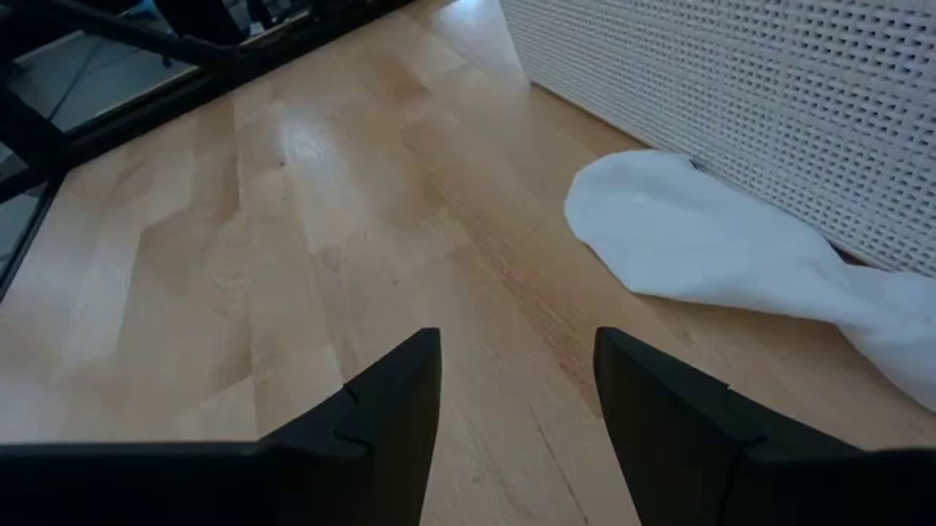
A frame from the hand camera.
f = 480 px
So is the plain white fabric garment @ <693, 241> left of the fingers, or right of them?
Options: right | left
right
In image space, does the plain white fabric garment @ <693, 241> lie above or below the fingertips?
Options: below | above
above
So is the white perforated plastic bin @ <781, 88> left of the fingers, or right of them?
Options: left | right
right
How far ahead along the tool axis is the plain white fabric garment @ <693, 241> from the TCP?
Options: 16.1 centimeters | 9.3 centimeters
9.3 centimeters
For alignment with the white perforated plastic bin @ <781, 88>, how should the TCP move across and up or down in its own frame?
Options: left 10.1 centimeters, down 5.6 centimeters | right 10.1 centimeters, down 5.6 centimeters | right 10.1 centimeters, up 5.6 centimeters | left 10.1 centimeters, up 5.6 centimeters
right 10.1 centimeters, up 5.6 centimeters
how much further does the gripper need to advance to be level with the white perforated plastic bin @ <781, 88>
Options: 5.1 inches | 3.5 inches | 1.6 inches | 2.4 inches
3.5 inches
